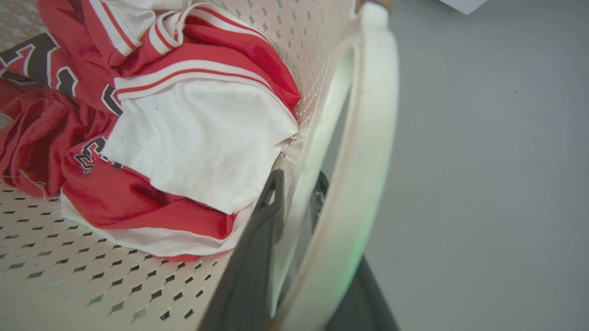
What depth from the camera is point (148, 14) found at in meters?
0.190

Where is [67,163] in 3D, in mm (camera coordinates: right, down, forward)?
(-194, -1, 190)

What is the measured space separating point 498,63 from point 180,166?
554mm

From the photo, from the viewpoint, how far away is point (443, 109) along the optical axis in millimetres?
399

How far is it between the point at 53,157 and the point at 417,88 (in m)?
0.495

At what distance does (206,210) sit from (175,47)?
0.473 feet

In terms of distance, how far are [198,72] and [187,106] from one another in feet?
0.100

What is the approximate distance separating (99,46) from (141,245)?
6.54 inches

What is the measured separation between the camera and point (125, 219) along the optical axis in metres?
0.190

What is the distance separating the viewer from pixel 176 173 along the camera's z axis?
0.614ft

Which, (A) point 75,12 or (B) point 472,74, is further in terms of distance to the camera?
(B) point 472,74

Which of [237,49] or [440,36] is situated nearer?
[237,49]

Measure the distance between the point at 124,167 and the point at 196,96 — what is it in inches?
3.27

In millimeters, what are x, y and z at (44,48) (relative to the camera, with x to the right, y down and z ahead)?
(-219, -103, 188)

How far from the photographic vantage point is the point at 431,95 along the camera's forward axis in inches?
15.72

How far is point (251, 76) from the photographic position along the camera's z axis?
19.4 cm

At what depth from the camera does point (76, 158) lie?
0.190 m

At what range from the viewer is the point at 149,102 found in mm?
186

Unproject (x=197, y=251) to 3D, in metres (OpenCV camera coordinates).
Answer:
(-0.079, 0.072, 0.187)

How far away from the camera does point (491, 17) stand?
0.404 meters

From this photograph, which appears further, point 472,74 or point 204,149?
point 472,74
